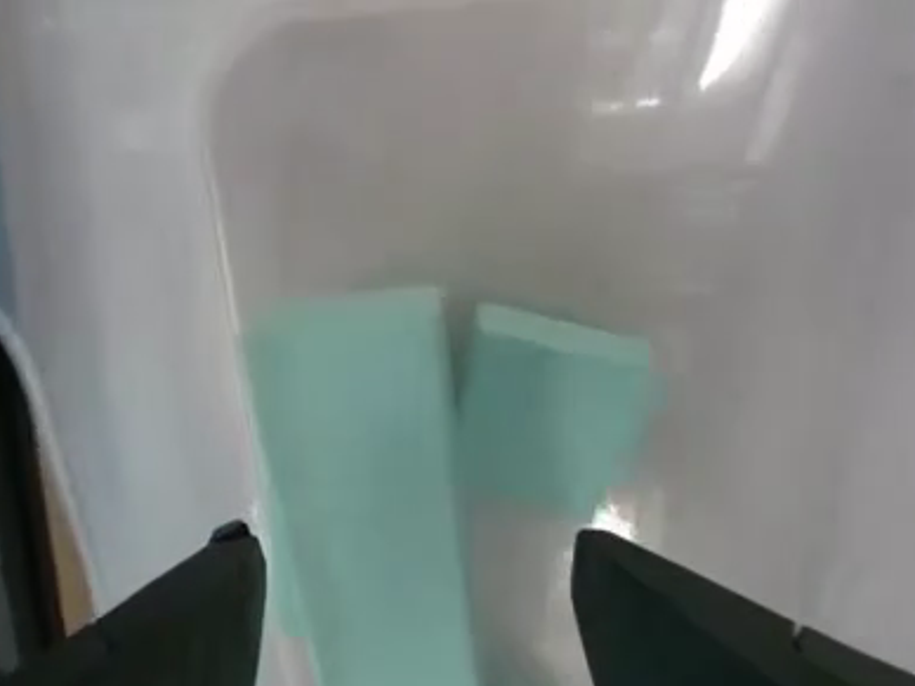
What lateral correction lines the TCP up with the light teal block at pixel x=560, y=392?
With respect to the gripper tips, the lateral displacement of the light teal block at pixel x=560, y=392 is 2.6 cm right.
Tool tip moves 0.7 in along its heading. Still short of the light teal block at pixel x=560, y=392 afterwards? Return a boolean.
true
